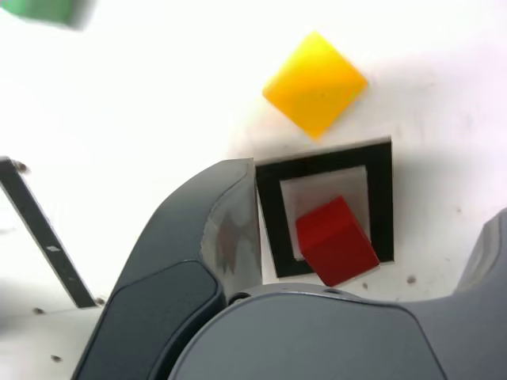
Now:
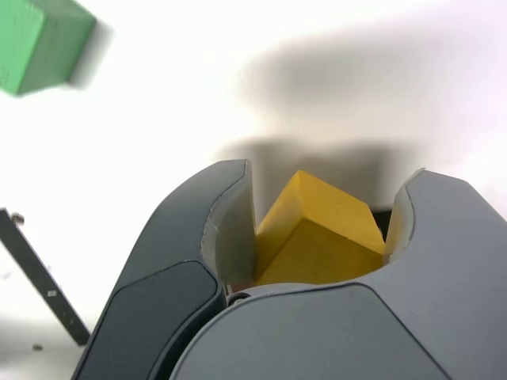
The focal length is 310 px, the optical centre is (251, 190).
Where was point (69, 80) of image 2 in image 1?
[67, 21]
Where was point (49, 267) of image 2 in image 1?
[51, 219]
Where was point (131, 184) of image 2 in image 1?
[127, 125]
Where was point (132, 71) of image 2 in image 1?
[126, 11]
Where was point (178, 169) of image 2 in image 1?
[170, 108]
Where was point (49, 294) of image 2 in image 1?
[50, 249]
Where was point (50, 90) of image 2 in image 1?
[52, 33]
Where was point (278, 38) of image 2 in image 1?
out of view
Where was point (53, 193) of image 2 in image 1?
[54, 138]
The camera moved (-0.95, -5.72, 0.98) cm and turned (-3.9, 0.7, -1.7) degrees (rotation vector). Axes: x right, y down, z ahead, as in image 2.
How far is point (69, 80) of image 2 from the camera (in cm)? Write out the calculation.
Same point in image 1: (67, 21)
Lens distortion: small
Corrected for the turn = (67, 21) rotated by (3.9, -0.7, 1.7) degrees = (60, -15)
Disparity in y = -15 - 80 = -95 px
Pixels from centre = -15 - 190 = -205 px
Depth = (focal length × move down - pixels from centre × move ahead) / disparity = (310 × (-5.72) - (-205) × 0.98) / (-95) = (-1773.2 - (-200.9)) / (-95) = -1572.3 / (-95) = 16.6 cm
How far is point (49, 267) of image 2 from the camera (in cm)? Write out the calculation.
Same point in image 1: (51, 219)
Lens distortion: small
Corrected for the turn = (51, 219) rotated by (3.9, -0.7, 1.7) degrees = (46, 192)
Disparity in y = 192 - 267 = -75 px
Pixels from centre = 192 - 190 = 2 px
Depth = (focal length × move down - pixels from centre × move ahead) / disparity = (310 × (-5.72) - 2 × 0.98) / (-75) = (-1773.2 - 1.96) / (-75) = -1775.16 / (-75) = 23.7 cm
